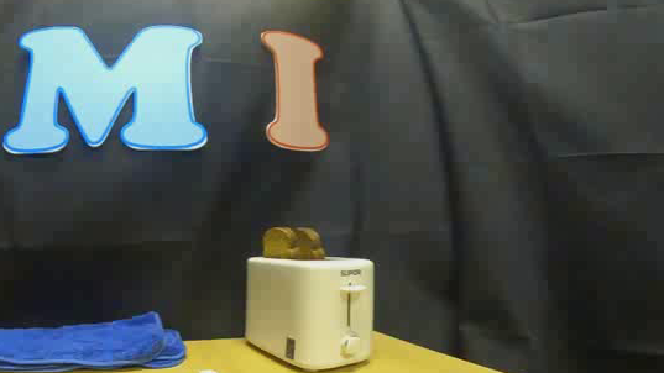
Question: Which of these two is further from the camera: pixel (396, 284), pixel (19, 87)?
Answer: pixel (396, 284)

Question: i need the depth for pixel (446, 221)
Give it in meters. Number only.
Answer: 0.828

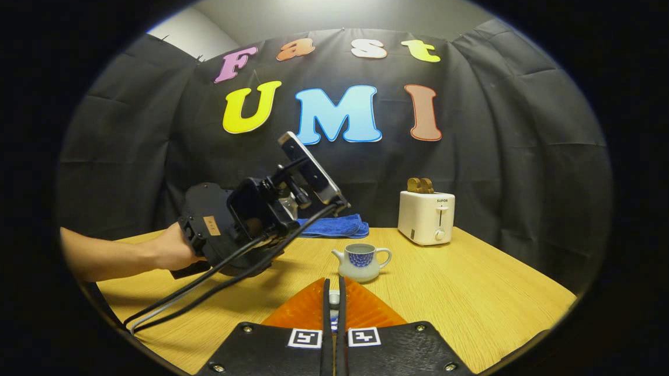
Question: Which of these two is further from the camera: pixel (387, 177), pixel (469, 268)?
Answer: pixel (387, 177)

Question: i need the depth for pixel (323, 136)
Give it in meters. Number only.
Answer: 0.715

